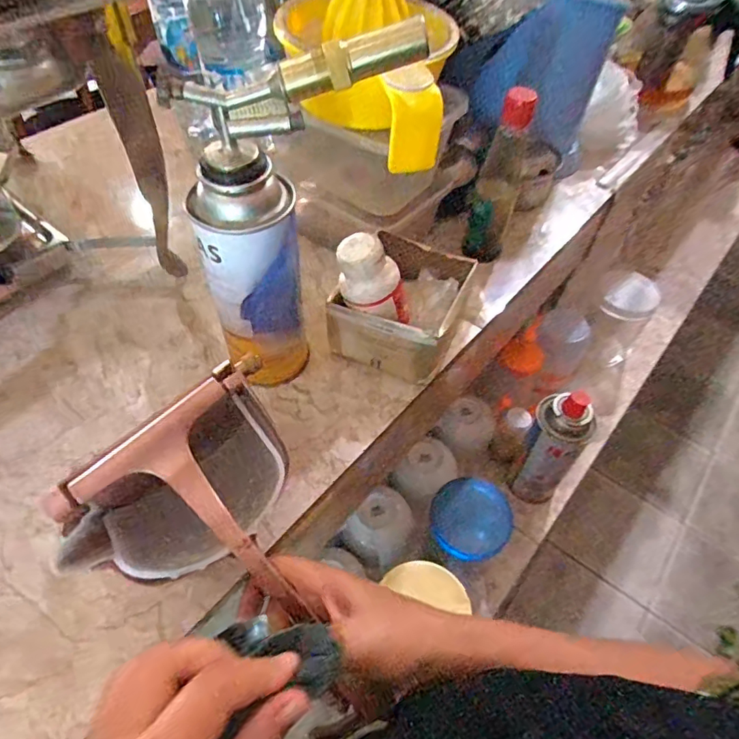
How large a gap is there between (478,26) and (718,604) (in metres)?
1.571

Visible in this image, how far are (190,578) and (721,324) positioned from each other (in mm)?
2302

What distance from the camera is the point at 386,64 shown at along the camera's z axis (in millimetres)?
262

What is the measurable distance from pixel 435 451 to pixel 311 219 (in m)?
0.340

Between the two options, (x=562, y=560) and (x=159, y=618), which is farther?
(x=562, y=560)

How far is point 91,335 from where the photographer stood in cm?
44.6

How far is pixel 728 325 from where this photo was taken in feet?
6.693

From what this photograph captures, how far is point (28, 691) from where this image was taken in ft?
0.948

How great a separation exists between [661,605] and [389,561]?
44.55 inches

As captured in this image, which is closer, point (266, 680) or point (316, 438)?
point (266, 680)

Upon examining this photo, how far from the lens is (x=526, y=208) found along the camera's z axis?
58.6cm

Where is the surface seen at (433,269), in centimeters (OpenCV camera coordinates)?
(5.6, -8.6, 44.3)

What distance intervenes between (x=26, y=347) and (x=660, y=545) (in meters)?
1.601

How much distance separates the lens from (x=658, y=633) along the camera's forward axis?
1.320 metres

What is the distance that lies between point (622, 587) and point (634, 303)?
939mm

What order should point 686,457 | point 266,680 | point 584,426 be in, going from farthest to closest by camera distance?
point 686,457 > point 584,426 > point 266,680

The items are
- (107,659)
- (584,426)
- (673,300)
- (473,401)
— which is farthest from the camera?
(673,300)

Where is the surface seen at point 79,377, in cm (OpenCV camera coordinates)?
(-23.7, 0.6, 42.0)

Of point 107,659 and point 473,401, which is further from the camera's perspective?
point 473,401

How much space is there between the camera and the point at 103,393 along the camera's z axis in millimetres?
413

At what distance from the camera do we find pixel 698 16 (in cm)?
76.6

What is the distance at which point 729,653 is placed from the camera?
125.1 centimetres

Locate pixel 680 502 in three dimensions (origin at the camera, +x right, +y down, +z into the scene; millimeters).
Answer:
(930, 398, 1535)
